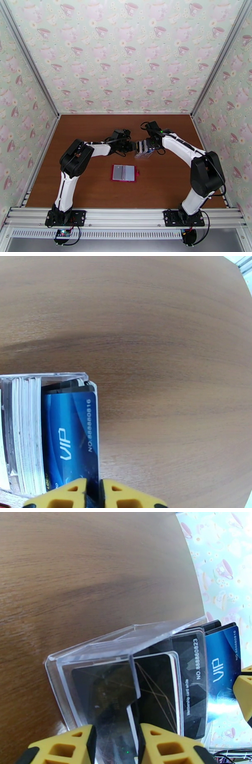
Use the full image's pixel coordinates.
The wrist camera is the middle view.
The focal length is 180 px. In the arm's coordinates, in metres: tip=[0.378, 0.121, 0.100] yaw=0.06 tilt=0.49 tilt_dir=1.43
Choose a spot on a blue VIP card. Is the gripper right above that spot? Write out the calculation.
Blue VIP card: at (70, 438)
Spot straight below the gripper: (93, 438)
Gap right in the image ≈ -0.019 m
Gap up in the image ≈ 0.022 m
Image right, in the arm's axes = (cos(yaw), sin(yaw)) = (cos(0.06), sin(0.06)) = (0.998, 0.060)
Image up, in the arm's axes = (-sin(yaw), cos(yaw)) = (-0.060, 0.998)
Move = gap right × image right + gap up × image up = -0.019 × (0.998, 0.060) + 0.022 × (-0.060, 0.998) = (-0.020, 0.021) m
Goal = tip + move = (0.378, 0.121) + (-0.020, 0.021) = (0.358, 0.142) m
Distance to move = √((-0.020)² + 0.021²) = 0.029 m
Lined up (within 0.02 m)? 0.029 ≥ 0.02, so no
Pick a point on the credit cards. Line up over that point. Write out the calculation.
Credit cards: at (21, 430)
Spot straight below the gripper: (93, 438)
Gap right in the image ≈ -0.057 m
Gap up in the image ≈ 0.022 m
Image right, in the arm's axes = (cos(yaw), sin(yaw)) = (cos(0.06), sin(0.06)) = (0.998, 0.060)
Image up, in the arm's axes = (-sin(yaw), cos(yaw)) = (-0.060, 0.998)
Move = gap right × image right + gap up × image up = -0.057 × (0.998, 0.060) + 0.022 × (-0.060, 0.998) = (-0.058, 0.019) m
Goal = tip + move = (0.378, 0.121) + (-0.058, 0.019) = (0.320, 0.140) m
Distance to move = √((-0.058)² + 0.019²) = 0.061 m
Lined up before moving (within 0.02 m)? 0.061 ≥ 0.02, so no
